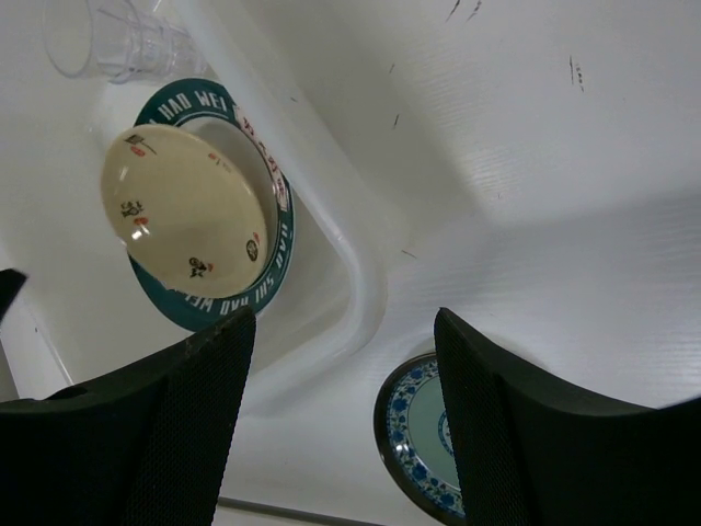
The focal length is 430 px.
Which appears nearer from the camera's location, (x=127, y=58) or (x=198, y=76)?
(x=127, y=58)

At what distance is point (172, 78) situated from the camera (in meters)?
0.366

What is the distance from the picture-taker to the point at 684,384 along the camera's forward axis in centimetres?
25.7

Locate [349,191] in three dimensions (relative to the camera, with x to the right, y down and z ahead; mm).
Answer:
(-8, -54, 337)

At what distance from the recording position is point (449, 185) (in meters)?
0.301

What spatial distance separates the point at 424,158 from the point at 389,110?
44 mm

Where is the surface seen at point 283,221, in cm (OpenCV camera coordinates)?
(-5.7, -2.8, 31.7)

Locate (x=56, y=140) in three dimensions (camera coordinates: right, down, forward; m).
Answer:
(-0.320, -0.125, 0.447)

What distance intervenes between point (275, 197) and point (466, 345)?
24.2 cm

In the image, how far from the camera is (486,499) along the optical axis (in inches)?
3.36

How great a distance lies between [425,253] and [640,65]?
0.561ft

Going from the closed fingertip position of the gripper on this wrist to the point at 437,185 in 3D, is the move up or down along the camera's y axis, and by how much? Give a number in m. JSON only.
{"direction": "up", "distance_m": 0.072}

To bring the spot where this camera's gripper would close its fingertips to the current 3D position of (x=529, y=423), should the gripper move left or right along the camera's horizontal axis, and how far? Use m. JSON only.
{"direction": "right", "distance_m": 0.031}

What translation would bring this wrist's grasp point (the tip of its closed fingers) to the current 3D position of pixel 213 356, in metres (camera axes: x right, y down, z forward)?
(-0.031, 0.005, -0.042)

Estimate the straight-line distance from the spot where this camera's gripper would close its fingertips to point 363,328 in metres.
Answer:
0.064

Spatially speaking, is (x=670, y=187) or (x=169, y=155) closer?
(x=670, y=187)

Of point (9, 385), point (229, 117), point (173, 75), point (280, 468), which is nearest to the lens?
point (229, 117)

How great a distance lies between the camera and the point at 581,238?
0.268 metres

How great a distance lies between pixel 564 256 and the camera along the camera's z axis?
27.5cm

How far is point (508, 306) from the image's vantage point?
0.297m

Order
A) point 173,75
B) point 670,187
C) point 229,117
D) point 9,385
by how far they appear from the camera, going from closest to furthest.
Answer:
1. point 670,187
2. point 229,117
3. point 173,75
4. point 9,385

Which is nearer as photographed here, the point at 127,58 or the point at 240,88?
the point at 240,88

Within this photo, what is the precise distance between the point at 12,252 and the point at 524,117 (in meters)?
0.470

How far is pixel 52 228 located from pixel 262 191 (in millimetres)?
270

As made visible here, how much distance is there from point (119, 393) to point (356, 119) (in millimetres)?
284

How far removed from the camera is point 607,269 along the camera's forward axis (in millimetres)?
264

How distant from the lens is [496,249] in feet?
0.965
